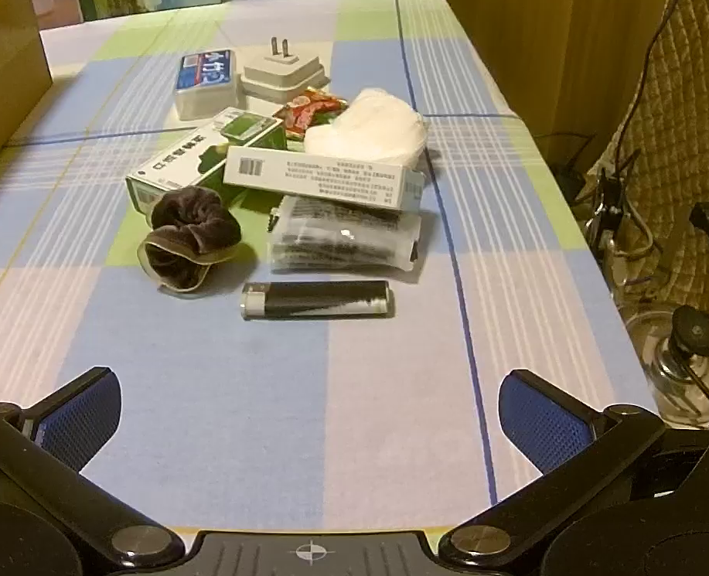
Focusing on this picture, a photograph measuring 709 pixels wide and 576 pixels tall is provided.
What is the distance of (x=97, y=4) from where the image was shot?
0.680 meters

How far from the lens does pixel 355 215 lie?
1.132 feet

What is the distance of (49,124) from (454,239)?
408 mm

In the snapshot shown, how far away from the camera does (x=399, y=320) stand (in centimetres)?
31.9

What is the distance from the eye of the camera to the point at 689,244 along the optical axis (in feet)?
2.557

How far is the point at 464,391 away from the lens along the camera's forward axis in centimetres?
28.5

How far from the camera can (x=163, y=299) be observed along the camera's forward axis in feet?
1.088

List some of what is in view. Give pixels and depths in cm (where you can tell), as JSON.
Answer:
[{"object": "clear packet", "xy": [347, 234]}, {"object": "lighter", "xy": [316, 300], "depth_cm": 31.8}, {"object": "dark scrunchie", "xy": [189, 246], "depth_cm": 31.5}, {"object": "desk", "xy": [235, 397], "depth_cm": 28.3}, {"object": "white tissue wad", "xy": [366, 138], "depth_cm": 40.0}, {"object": "green box", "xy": [196, 165], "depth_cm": 38.1}]

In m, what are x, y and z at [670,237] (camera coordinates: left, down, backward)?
(-0.509, -0.069, -0.827)

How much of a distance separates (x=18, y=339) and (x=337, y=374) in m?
0.193

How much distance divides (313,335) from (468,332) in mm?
84

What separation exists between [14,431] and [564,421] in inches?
3.80

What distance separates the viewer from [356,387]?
0.946 feet

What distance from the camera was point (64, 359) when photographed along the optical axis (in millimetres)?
297

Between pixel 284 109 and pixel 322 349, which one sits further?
pixel 284 109

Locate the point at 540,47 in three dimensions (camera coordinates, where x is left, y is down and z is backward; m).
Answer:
(-0.329, -0.408, -0.906)

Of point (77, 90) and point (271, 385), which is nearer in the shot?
point (271, 385)

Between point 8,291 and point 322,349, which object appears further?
point 8,291
